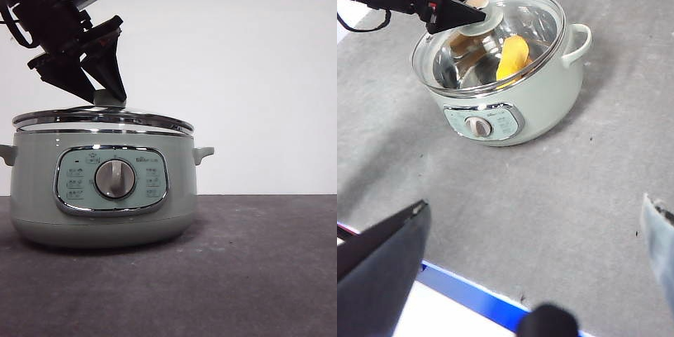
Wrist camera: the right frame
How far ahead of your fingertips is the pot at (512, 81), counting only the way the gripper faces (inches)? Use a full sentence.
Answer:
Depth-wise, along the approach, the pot at (512, 81) lies in front of the fingers by 14.8 inches.
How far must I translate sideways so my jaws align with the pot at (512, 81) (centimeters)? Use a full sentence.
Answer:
The TCP must translate sideways to align with the pot at (512, 81), by 4.0 centimeters left.
